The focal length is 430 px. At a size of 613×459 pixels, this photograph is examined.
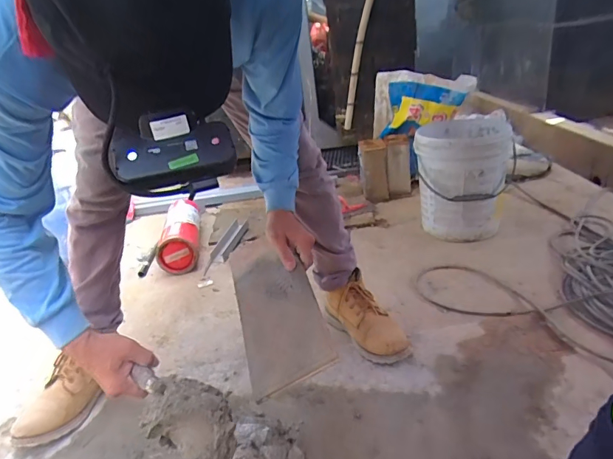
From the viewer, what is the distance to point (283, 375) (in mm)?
583

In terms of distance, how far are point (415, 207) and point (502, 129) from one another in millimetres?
408

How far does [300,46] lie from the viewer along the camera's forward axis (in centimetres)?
216.9

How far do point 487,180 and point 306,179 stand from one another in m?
0.729

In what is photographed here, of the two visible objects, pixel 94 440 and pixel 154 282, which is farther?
pixel 154 282

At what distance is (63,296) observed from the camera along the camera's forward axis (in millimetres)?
620

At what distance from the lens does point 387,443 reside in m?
0.757

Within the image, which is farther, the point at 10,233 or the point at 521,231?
the point at 521,231

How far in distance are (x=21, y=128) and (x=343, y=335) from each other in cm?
79.9

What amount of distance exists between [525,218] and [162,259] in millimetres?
1303

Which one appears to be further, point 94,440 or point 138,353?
point 94,440

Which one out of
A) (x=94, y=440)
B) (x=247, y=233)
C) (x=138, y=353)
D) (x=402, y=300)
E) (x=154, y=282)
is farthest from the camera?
(x=247, y=233)

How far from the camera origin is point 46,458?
82.1 cm

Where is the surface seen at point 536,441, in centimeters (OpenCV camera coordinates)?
(39.2, 36.1, 73.1)

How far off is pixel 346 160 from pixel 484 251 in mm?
1078

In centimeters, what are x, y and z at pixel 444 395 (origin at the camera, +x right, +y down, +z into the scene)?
(26.9, 32.3, 83.6)

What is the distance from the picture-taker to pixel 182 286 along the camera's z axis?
4.524 ft

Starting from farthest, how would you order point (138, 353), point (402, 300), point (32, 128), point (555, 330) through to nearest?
point (402, 300)
point (555, 330)
point (138, 353)
point (32, 128)

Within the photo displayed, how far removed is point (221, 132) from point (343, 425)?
2.107 ft

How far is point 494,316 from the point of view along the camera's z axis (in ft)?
3.484

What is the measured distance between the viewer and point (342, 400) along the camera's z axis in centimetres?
86.6

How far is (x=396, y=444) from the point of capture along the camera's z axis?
75.2 centimetres

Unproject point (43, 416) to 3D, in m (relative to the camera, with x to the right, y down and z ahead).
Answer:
(-0.518, 0.369, 0.846)
